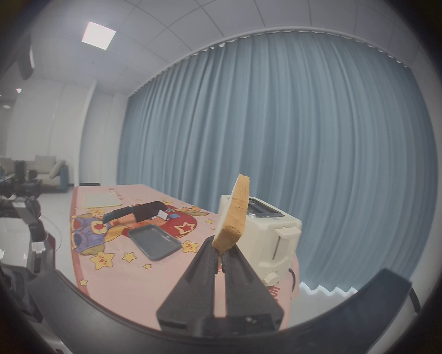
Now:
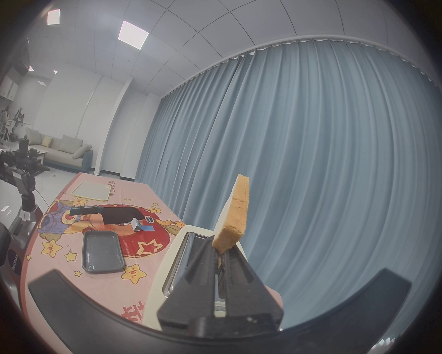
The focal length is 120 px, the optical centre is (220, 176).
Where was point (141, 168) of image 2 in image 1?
[121, 172]
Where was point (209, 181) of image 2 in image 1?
[199, 170]
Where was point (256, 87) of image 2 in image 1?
[231, 80]
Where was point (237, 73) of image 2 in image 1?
[210, 65]
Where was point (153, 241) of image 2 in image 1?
[185, 223]
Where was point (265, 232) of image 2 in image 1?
hidden
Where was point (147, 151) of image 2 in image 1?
[123, 154]
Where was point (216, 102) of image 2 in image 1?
[192, 96]
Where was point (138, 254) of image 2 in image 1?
[182, 234]
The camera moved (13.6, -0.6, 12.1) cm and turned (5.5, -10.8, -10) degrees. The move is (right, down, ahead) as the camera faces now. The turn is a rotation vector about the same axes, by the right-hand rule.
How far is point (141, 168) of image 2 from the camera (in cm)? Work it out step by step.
Same point in image 1: (121, 172)
Lens distortion: too large to triangulate
Estimated depth ≈ 300.4 cm
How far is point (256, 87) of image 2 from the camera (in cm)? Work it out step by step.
Same point in image 1: (231, 80)
Lens distortion: too large to triangulate
Estimated depth ≈ 99.0 cm
